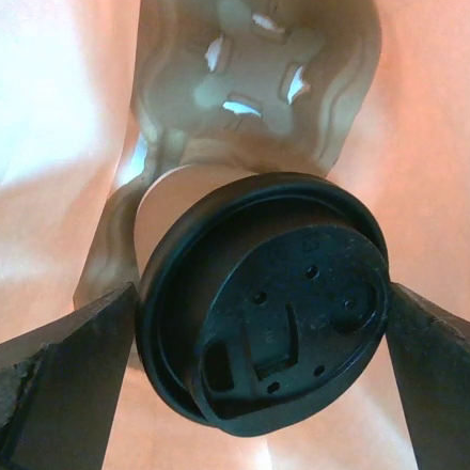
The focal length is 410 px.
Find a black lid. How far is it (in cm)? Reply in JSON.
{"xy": [263, 315], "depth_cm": 11.9}
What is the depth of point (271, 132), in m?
0.223
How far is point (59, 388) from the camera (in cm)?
9.1
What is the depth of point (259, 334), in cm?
12.1
